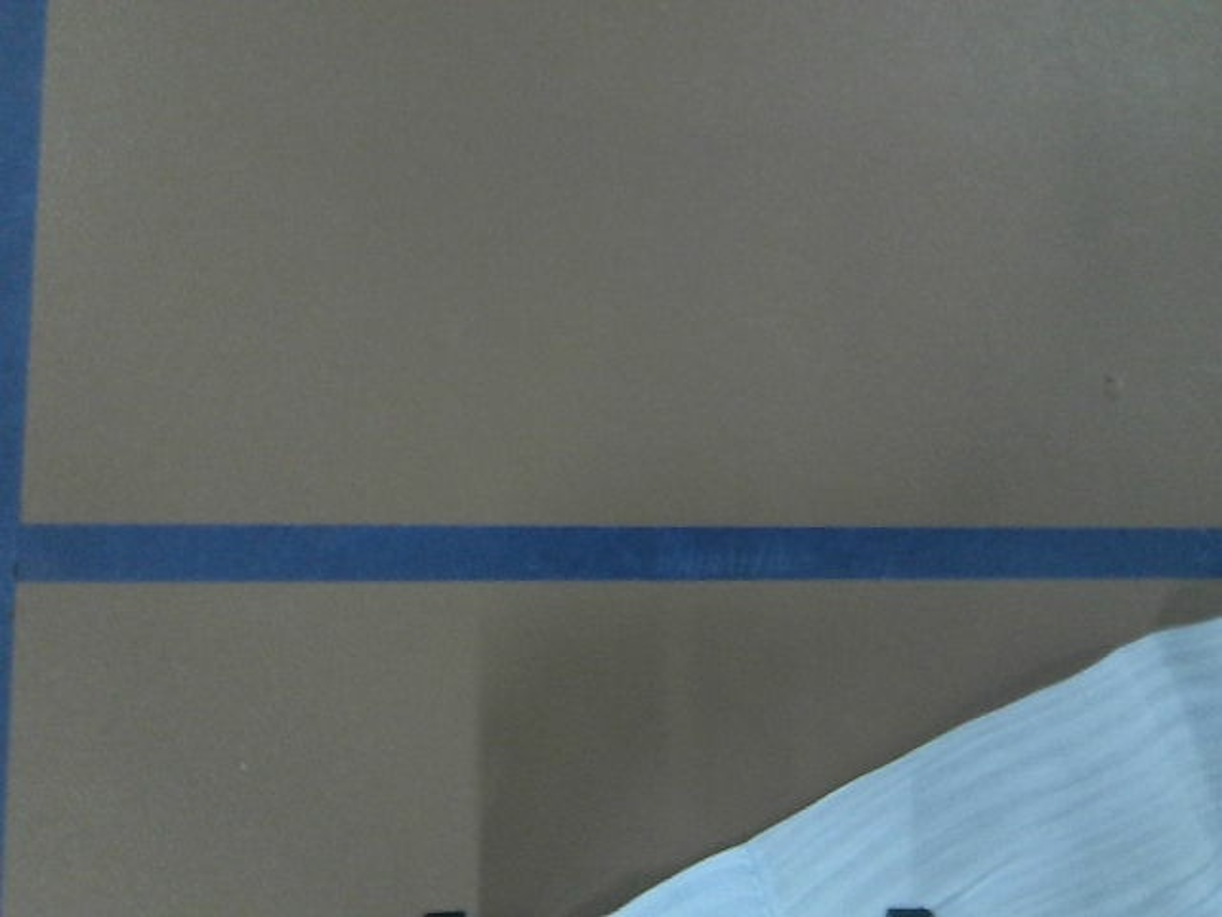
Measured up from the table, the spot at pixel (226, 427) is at 0 cm.
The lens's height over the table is 16 cm.
